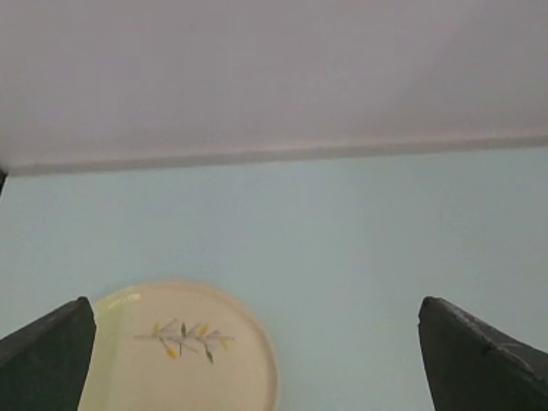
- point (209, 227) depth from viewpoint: 61 cm.
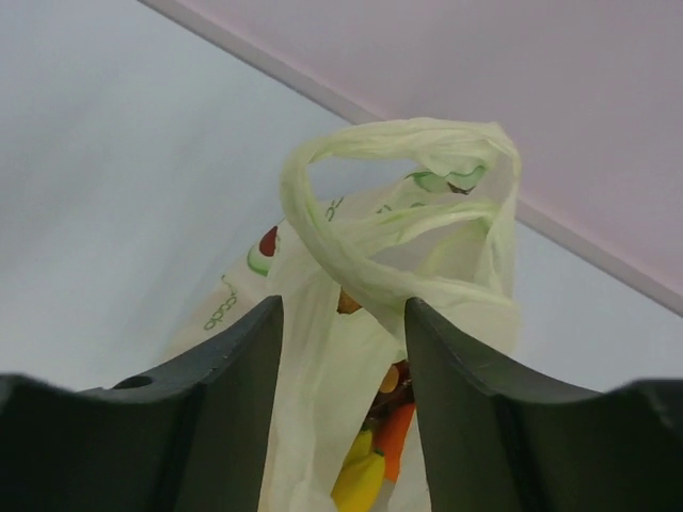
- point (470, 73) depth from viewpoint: 39 cm.
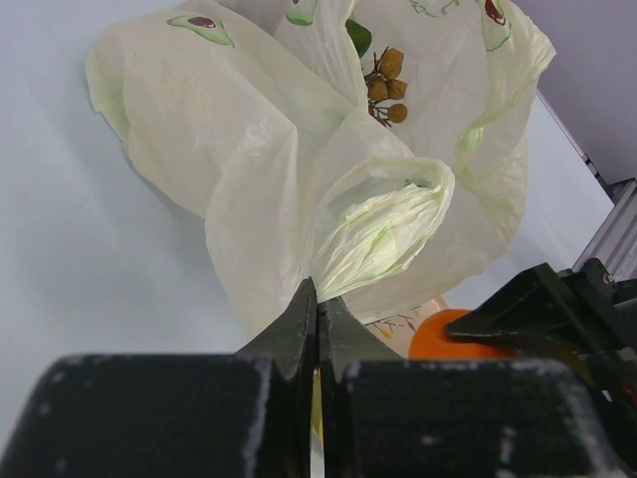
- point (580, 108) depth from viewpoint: 66 cm.
